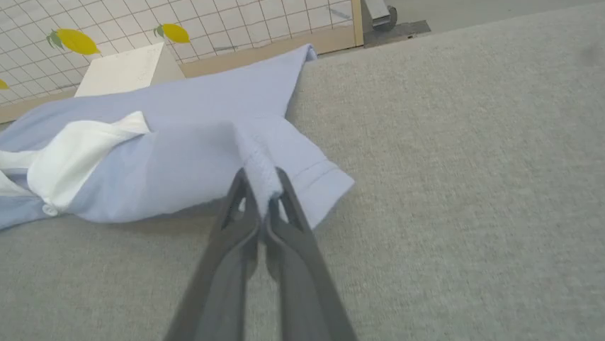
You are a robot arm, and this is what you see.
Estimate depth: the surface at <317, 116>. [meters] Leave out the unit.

0.274

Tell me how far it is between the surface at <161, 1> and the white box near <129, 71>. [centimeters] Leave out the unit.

17.0

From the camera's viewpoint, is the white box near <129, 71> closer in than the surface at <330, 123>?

No

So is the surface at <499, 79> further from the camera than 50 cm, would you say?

No

